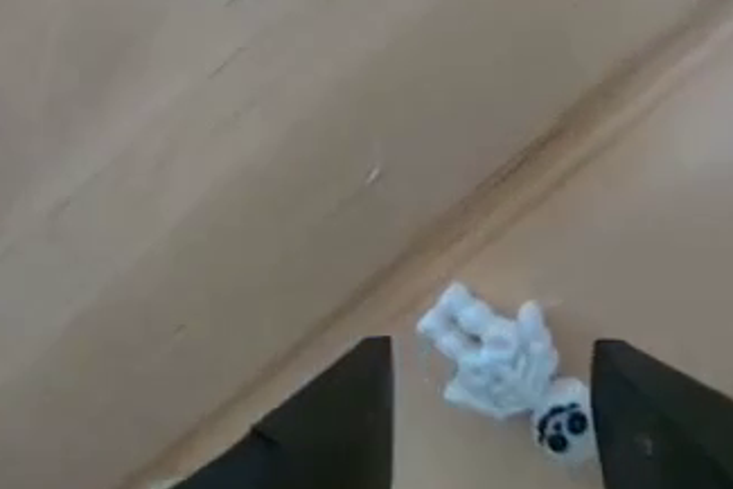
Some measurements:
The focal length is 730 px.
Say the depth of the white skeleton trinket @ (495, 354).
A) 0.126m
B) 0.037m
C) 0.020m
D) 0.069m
A
